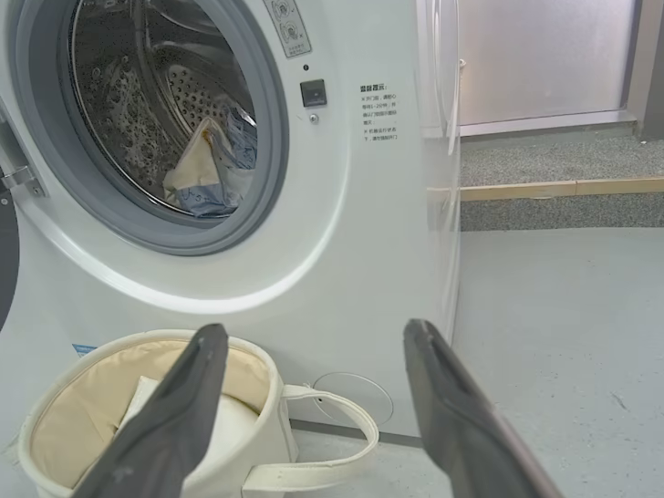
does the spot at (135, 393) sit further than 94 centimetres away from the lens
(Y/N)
N.
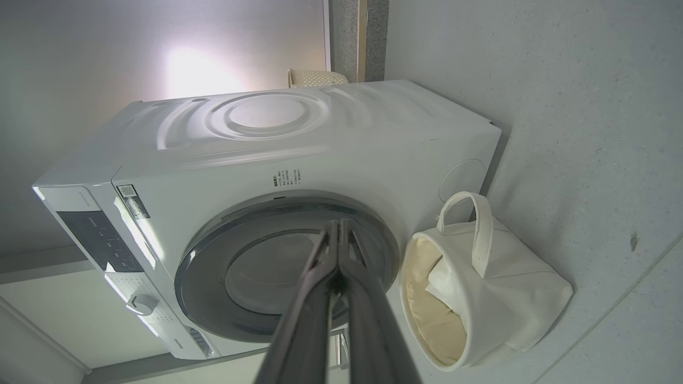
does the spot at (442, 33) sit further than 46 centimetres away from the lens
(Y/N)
Y.
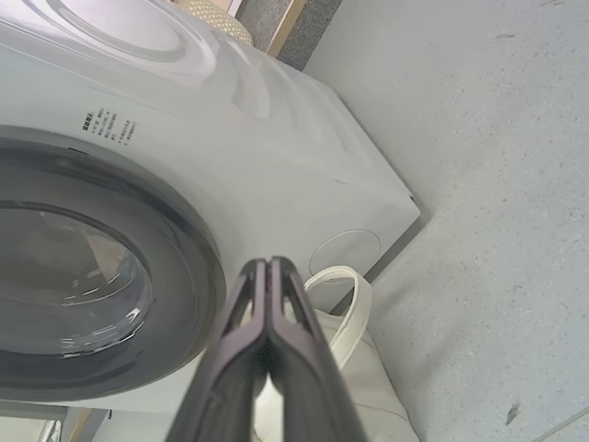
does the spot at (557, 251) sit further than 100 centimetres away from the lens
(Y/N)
N.
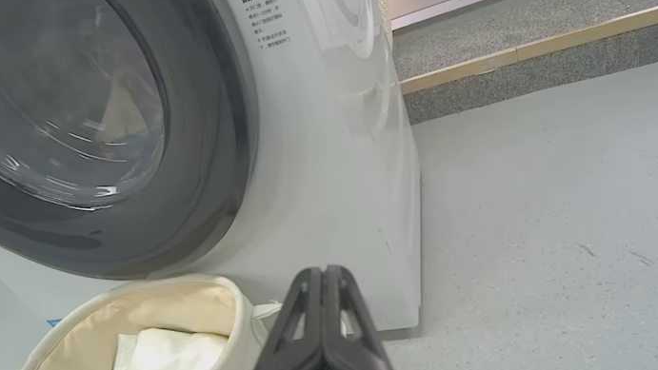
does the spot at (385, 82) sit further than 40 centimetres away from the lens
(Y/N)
Y.
